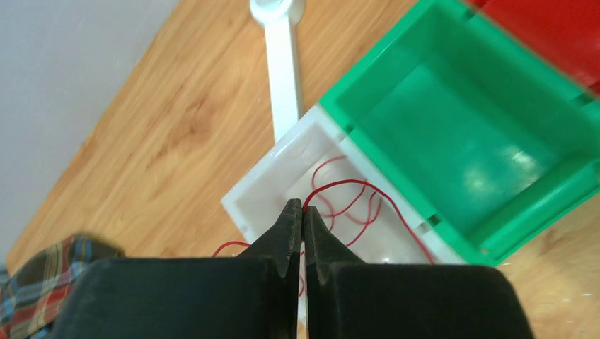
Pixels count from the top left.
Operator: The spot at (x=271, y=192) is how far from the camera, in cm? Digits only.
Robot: 30.2
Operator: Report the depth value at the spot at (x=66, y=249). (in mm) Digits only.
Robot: 426
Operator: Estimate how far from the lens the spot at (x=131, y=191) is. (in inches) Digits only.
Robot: 16.6
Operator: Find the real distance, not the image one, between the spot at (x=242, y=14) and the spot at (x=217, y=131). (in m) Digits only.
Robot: 0.148
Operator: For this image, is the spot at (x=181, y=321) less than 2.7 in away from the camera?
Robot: Yes.
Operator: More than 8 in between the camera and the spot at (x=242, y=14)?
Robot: Yes.
